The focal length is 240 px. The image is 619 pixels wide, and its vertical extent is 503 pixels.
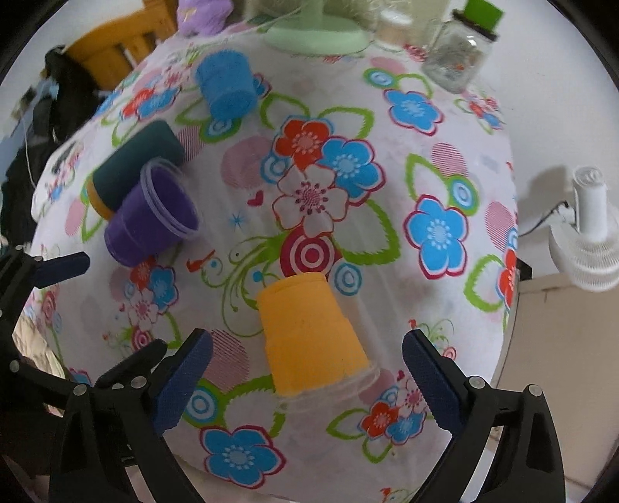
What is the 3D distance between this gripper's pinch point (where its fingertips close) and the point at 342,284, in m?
0.080

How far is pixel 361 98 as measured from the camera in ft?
0.785

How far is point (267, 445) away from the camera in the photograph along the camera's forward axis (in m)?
0.176

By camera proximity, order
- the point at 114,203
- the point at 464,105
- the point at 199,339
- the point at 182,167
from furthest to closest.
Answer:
the point at 464,105, the point at 182,167, the point at 114,203, the point at 199,339

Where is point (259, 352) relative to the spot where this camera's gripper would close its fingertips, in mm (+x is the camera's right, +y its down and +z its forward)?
(-42, 38, 62)

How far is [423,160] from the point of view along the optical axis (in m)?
0.225

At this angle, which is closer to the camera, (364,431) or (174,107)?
(364,431)

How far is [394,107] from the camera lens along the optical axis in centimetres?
23.8

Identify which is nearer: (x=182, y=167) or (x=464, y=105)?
(x=182, y=167)

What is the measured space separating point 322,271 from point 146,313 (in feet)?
0.583

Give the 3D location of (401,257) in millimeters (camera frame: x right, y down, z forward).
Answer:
(86, -7, 207)

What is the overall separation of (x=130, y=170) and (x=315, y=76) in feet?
0.837

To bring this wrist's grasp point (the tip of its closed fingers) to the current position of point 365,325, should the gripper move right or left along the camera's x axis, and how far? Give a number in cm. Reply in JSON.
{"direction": "right", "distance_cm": 4.9}

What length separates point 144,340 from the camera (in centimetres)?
19.0

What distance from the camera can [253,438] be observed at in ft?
0.580

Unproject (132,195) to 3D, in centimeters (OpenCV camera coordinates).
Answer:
(-13.8, -5.5, 14.5)

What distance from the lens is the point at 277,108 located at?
0.766 feet

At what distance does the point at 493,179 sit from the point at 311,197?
247 mm

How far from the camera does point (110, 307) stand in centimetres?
19.3

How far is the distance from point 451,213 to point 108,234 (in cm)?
33.3

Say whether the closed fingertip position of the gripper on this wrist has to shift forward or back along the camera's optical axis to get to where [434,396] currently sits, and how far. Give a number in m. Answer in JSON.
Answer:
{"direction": "back", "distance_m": 0.053}

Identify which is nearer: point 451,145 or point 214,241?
point 214,241

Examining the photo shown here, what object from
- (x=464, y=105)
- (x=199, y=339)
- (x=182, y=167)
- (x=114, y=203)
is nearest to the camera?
(x=199, y=339)

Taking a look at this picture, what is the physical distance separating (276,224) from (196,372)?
0.481 ft

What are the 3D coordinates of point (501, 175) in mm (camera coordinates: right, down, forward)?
(267, -123, 229)

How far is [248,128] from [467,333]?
0.320m

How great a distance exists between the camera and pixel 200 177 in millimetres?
218
